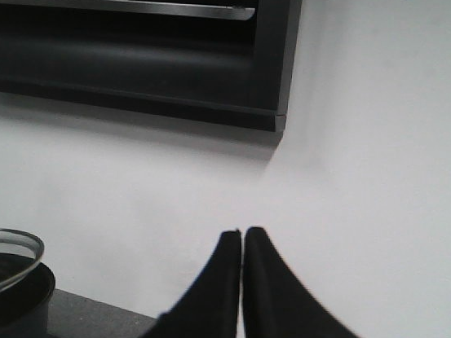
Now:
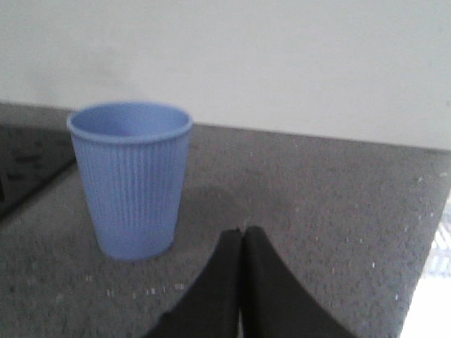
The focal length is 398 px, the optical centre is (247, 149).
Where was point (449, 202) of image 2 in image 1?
out of view
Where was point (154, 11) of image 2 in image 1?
hidden
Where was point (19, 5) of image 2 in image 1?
[122, 218]
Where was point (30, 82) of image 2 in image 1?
[118, 285]
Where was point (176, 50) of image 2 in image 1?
hidden
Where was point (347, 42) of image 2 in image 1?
[440, 291]
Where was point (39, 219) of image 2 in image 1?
out of view
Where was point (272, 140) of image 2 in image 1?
out of view
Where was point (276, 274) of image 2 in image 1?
on the gripper
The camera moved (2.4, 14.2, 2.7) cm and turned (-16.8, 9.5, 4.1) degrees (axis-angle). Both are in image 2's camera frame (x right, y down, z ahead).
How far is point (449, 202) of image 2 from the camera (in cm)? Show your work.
Same point in image 1: out of view, so can't triangulate
Depth ≈ 42.9 cm
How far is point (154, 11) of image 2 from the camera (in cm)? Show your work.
Same point in image 1: hidden, so can't triangulate
Depth ≈ 52.6 cm
